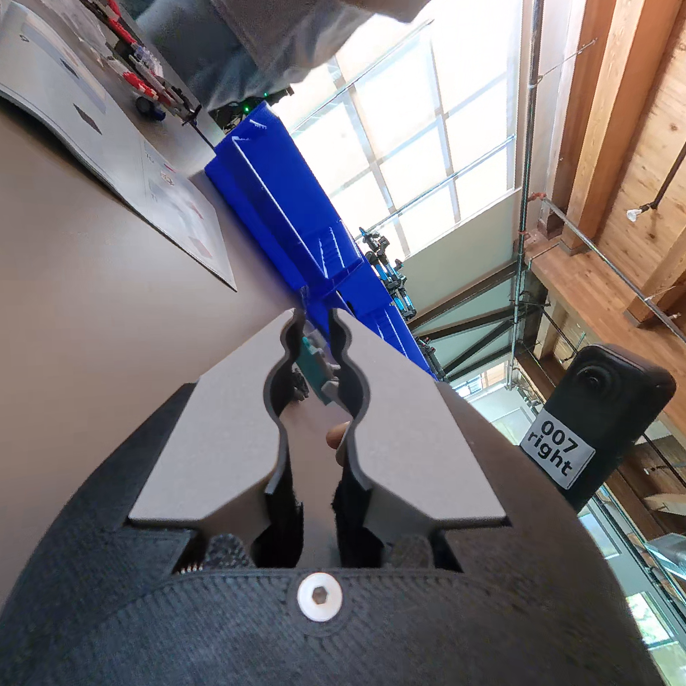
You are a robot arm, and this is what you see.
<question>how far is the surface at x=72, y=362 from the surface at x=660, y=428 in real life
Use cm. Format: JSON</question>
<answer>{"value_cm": 636}</answer>
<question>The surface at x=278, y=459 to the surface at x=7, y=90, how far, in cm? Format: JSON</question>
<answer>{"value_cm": 23}</answer>
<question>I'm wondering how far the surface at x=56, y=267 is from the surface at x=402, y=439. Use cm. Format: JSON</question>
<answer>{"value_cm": 16}</answer>
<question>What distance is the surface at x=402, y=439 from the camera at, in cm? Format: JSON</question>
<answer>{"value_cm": 8}</answer>
